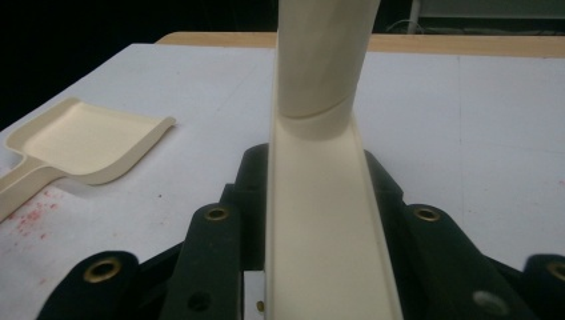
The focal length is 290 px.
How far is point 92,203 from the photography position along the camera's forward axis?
0.253 meters

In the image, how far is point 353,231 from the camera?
0.239ft

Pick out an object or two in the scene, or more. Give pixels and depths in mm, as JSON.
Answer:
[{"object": "dustpan", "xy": [85, 136], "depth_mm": 327}, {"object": "brush", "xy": [320, 200], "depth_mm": 79}]

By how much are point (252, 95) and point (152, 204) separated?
166mm

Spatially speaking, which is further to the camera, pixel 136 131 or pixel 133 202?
pixel 136 131

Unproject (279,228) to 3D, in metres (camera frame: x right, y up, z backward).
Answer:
(-0.001, -0.018, -0.074)

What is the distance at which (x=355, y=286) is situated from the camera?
0.210 feet

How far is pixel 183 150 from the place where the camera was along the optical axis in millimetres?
287

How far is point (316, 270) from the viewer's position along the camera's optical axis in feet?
0.220

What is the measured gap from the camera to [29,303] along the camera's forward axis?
0.641ft

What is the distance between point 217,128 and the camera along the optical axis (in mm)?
303

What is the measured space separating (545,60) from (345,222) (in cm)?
36.9

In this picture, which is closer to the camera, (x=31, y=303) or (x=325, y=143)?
(x=325, y=143)

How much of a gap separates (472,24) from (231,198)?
1776mm

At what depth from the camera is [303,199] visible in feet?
0.260

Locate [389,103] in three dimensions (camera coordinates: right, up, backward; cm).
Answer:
(10.8, 5.7, -29.1)

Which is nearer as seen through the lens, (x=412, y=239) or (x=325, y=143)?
(x=412, y=239)

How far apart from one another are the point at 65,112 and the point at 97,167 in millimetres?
141
